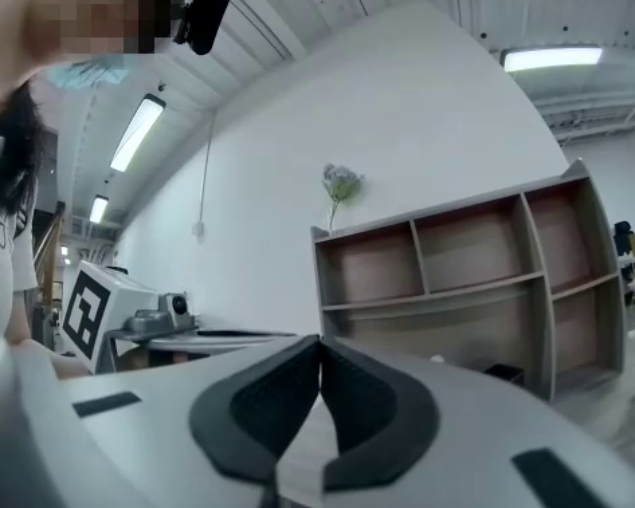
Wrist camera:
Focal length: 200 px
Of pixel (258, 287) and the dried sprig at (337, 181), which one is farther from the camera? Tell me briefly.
Pixel (258, 287), by depth.
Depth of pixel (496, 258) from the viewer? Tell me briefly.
48 centimetres or so.
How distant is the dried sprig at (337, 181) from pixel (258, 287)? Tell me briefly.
It's about 61 centimetres.
